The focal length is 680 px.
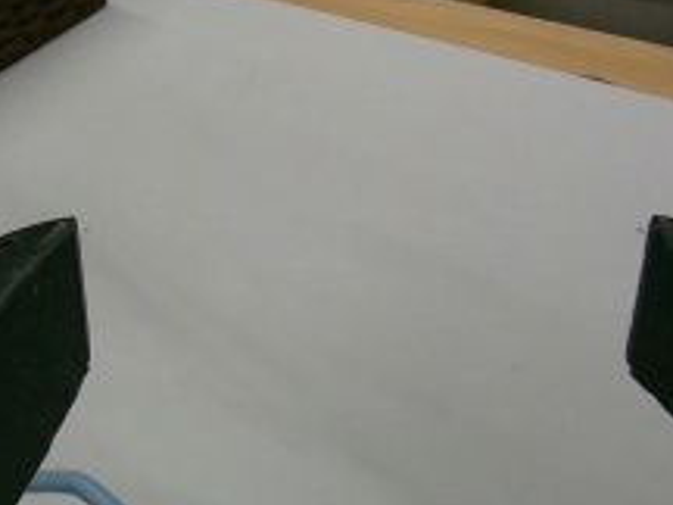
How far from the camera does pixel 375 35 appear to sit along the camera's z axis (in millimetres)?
472

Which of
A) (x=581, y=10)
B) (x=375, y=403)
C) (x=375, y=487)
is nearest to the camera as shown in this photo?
(x=375, y=487)

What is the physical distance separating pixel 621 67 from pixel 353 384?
0.304m

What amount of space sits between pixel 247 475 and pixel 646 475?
145 millimetres

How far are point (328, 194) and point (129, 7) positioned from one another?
0.283 m

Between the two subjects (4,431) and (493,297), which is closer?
(4,431)

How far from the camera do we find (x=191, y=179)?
1.242 feet

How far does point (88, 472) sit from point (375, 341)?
12.7 cm

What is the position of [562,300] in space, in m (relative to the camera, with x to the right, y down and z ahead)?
(0.100, 0.021, 0.308)

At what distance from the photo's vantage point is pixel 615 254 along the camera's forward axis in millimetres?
325

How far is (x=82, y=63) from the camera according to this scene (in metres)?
0.469

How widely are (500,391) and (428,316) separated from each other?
0.046 m

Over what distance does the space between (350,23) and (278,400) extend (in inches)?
12.09

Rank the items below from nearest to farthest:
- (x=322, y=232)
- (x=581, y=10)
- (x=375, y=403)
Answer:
(x=375, y=403) → (x=322, y=232) → (x=581, y=10)

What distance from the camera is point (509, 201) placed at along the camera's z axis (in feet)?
1.156

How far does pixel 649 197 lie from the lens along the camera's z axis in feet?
1.146

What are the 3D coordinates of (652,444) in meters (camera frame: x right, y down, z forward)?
(0.116, 0.070, 0.261)

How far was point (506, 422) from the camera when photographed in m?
0.270

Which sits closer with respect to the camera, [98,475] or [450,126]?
[98,475]

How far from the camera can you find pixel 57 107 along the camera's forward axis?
43.5 cm

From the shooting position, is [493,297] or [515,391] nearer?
[515,391]

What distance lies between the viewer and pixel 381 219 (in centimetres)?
34.9

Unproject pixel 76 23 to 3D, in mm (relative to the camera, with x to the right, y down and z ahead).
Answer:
(-203, -179, 507)
